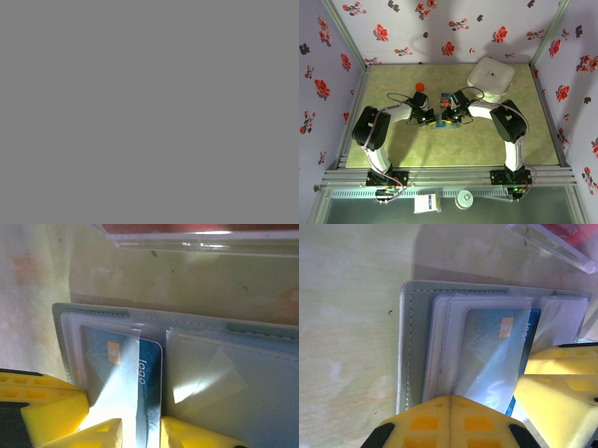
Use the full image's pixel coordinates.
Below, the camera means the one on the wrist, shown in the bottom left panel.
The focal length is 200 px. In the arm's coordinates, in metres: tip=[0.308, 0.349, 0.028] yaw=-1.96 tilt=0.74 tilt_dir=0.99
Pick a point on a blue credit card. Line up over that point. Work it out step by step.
Blue credit card: pixel (148, 369)
Going straight down, the gripper lands at: (144, 424)
Error right in the picture ≈ 0.003 m
Error up in the picture ≈ 0.029 m
Picture right, in the arm's axes = (cos(yaw), sin(yaw)) = (cos(-1.96), sin(-1.96)) = (-0.379, -0.925)
Picture up, in the arm's axes = (-sin(yaw), cos(yaw)) = (0.925, -0.379)
Move = error right · picture right + error up · picture up = 0.003 · (-0.379, -0.925) + 0.029 · (0.925, -0.379) = (0.026, -0.014) m
New position = tip + move = (0.308, 0.349) + (0.026, -0.014) = (0.334, 0.335) m
Distance to move = √(0.026² + (-0.014)²) = 0.030 m
Lined up before moving (within 0.02 m)? 0.030 ≥ 0.02, so no
